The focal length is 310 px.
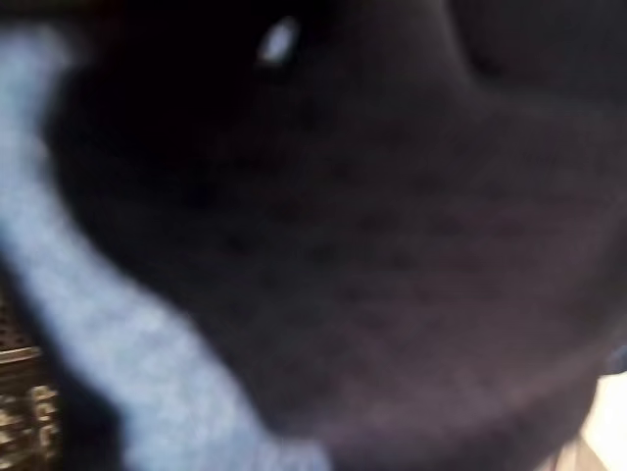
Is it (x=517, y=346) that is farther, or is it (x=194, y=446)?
(x=517, y=346)

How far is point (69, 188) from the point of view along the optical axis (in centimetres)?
6.1

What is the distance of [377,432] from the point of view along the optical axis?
7.8 centimetres

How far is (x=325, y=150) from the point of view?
71 millimetres

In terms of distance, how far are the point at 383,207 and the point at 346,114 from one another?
0.02 metres

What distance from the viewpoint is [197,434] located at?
0.06 meters

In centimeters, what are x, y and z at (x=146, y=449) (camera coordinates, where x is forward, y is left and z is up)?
(6.1, 3.0, -3.9)

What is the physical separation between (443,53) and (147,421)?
0.10 metres

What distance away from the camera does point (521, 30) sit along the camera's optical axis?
72 mm

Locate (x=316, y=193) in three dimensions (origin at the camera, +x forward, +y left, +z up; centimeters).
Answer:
(7.4, -0.4, 1.4)

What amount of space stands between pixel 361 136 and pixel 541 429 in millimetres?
112

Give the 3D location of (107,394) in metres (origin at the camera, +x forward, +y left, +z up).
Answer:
(0.063, 0.039, -0.029)

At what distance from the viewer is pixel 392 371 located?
7.9cm

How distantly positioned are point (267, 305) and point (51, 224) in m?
0.05

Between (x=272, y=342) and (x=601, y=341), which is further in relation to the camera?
(x=601, y=341)

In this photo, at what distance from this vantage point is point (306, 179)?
7.2 cm

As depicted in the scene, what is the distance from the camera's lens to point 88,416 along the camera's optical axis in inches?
2.45

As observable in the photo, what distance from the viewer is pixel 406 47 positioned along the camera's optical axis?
69 millimetres

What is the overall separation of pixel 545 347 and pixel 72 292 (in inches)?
4.95

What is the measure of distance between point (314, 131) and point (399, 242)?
34 mm
